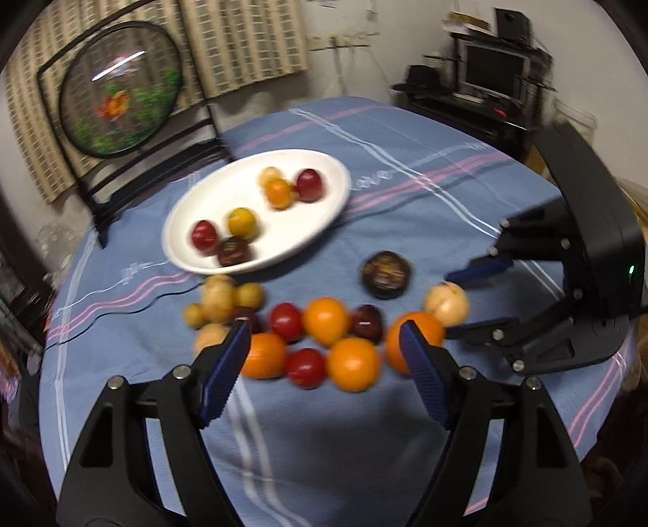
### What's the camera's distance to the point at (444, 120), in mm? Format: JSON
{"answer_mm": 941}

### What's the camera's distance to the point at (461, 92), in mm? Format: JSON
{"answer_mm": 1128}

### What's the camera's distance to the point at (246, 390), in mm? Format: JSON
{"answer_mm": 174}

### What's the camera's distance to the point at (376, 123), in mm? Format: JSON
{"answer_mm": 466}

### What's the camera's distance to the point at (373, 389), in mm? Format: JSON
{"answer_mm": 162}

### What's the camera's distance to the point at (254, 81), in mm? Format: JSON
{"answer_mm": 856}

